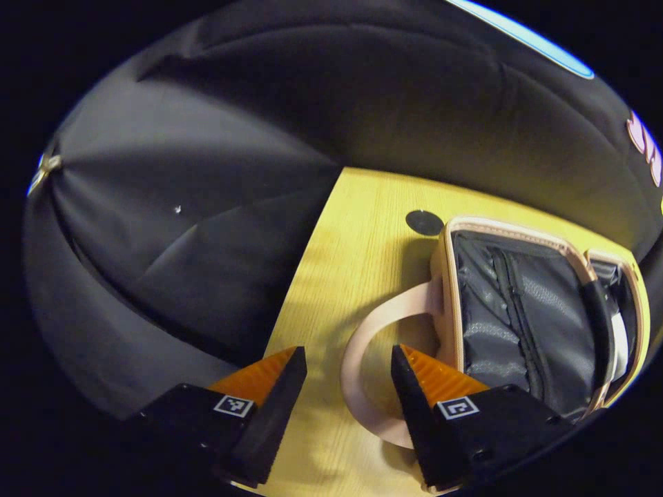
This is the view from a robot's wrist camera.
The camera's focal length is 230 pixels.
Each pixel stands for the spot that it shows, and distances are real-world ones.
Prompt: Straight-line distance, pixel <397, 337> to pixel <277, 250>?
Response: Approx. 26.5 cm.

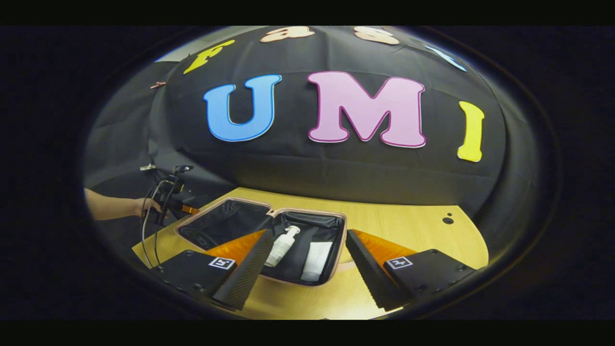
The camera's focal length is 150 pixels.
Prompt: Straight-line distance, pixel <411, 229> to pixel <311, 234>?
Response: Approx. 37.1 cm.

